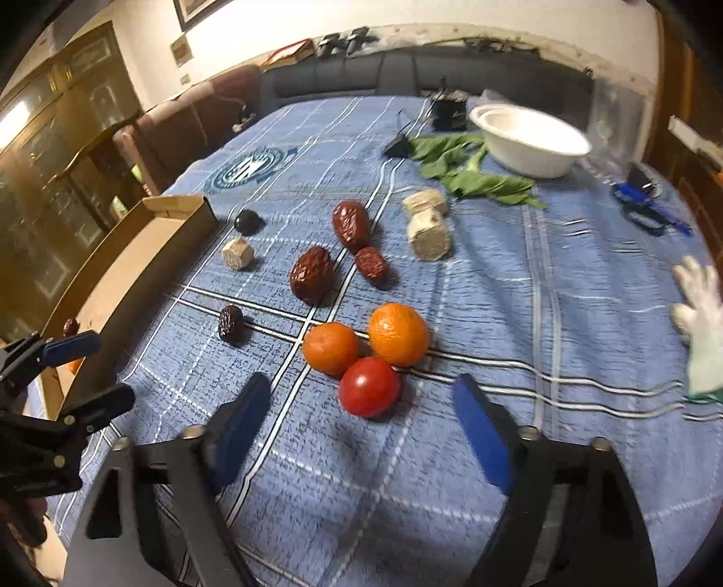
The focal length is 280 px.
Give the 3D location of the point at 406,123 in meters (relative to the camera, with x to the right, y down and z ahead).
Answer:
(0.074, -0.276, 0.364)

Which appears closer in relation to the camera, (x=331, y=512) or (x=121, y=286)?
(x=331, y=512)

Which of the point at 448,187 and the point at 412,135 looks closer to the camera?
the point at 448,187

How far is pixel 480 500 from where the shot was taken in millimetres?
102

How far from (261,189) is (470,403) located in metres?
0.320

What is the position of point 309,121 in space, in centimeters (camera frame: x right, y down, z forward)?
(-9.2, -33.6, 43.5)

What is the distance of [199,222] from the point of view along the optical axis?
249 mm

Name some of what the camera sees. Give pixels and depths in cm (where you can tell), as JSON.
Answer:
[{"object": "white glove", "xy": [701, 325]}, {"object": "dark round fruit", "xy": [247, 221], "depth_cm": 24.5}, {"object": "red tomato", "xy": [369, 386], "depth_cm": 12.5}, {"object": "white bowl", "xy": [533, 142]}]

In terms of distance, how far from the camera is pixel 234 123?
1.277m

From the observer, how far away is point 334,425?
0.140m

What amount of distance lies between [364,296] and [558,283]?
14.2cm

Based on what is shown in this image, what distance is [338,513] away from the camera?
0.360 ft

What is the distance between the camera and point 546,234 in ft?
0.630

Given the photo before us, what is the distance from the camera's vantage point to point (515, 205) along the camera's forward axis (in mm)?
219

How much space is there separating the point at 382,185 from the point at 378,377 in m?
0.204

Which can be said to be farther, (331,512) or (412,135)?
(412,135)

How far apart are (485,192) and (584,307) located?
0.137 metres

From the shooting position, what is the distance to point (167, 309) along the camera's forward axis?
21.3cm
